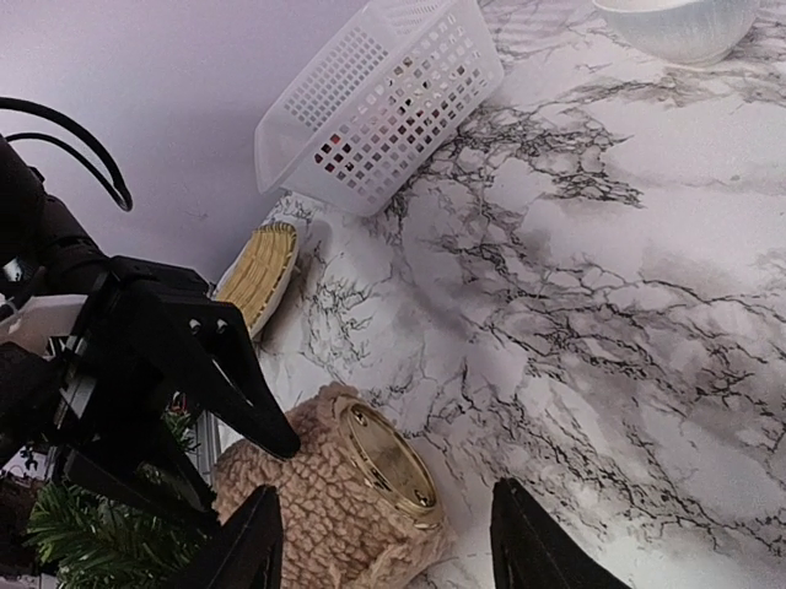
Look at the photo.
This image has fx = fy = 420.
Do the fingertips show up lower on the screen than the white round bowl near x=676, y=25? Yes.
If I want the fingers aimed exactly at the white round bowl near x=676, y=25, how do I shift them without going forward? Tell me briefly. Approximately 15.9 centimetres to the right and 14.8 centimetres up.
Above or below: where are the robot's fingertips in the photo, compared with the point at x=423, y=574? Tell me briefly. The robot's fingertips appear above the point at x=423, y=574 in the photo.
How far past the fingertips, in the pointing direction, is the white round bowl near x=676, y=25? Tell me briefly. About 14.4 centimetres, forward only.
